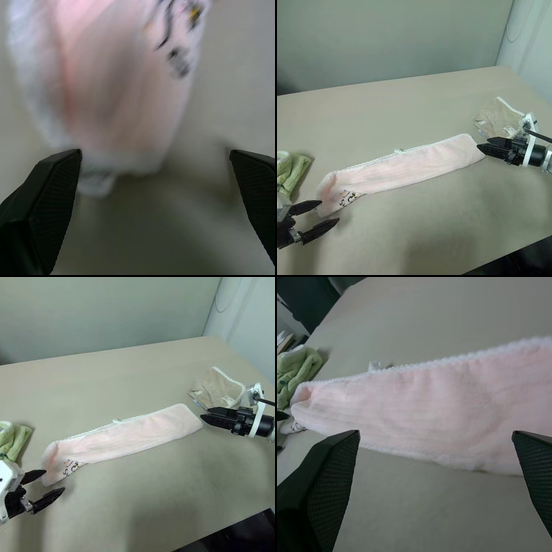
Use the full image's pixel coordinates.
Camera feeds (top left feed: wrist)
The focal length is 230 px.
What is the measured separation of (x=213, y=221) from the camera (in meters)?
0.103

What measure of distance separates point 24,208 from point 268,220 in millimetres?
74

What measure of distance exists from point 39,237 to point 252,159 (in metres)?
0.078

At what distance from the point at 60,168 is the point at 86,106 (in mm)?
37

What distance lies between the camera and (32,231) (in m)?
0.058

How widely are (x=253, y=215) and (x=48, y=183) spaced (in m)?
0.073

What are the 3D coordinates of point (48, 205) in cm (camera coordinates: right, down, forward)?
(-2.6, 2.0, 6.6)

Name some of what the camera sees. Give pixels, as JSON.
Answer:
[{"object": "towel", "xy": [115, 86]}]

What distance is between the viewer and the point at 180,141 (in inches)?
4.36

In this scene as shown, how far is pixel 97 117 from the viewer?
10.1cm

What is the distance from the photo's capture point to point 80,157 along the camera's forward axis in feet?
0.305

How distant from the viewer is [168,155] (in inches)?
4.30

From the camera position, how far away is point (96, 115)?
101mm

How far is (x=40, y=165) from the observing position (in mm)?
75

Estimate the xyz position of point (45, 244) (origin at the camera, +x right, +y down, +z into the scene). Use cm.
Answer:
(-2.7, 3.1, 6.4)
